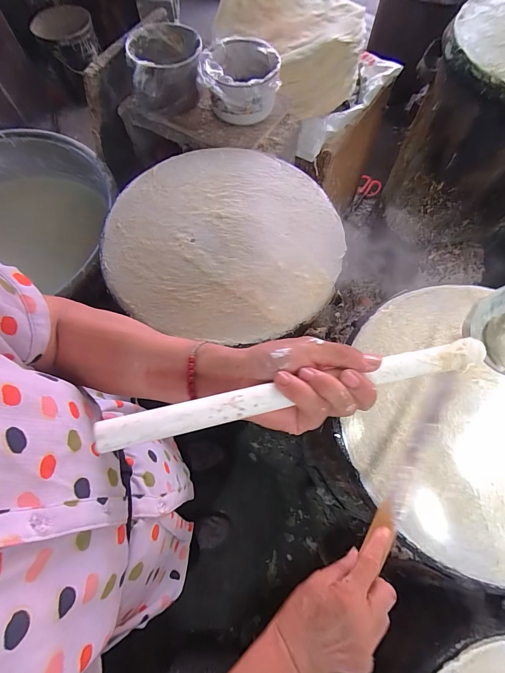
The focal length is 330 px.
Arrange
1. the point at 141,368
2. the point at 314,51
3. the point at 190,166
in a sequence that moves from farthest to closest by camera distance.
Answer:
the point at 314,51 > the point at 190,166 > the point at 141,368

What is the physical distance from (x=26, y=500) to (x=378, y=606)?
323 mm

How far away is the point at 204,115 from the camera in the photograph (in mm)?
720

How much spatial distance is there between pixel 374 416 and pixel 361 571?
0.178m

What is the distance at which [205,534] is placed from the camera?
1076mm

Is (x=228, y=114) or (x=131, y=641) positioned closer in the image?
(x=228, y=114)

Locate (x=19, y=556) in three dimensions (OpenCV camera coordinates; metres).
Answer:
(-0.134, 0.126, 0.192)

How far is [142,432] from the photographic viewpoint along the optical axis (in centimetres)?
21.5

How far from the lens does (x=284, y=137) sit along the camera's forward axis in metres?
0.708

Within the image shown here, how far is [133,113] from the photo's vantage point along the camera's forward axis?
2.405 feet

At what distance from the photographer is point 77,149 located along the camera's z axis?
0.820 metres

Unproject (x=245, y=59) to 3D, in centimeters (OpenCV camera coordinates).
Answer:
(-1.3, -56.9, 68.7)

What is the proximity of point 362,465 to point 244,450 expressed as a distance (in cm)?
77.8

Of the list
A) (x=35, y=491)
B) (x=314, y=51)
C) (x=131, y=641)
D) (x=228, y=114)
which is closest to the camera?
(x=35, y=491)

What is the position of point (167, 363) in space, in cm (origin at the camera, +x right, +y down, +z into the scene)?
(-7.1, 2.3, 28.3)

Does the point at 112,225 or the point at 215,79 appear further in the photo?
the point at 215,79

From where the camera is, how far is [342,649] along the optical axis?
300 millimetres

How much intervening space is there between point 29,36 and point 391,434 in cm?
231.6

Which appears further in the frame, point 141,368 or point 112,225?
point 112,225

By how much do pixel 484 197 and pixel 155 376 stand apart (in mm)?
949

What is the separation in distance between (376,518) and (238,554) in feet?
2.966

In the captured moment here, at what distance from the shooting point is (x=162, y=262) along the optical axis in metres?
0.513

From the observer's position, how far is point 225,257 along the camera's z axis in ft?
1.685
